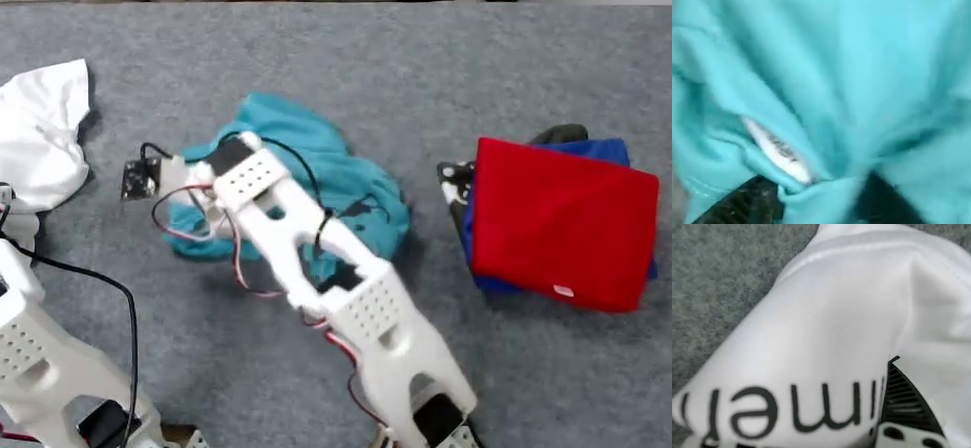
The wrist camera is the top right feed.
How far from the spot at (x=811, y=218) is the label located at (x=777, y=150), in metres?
0.026
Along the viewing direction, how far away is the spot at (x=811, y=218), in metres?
0.118
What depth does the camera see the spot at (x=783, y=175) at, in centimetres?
11.9
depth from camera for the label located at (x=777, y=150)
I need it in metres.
0.119
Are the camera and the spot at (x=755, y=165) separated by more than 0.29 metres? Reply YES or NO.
NO
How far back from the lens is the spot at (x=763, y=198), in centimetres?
11.5
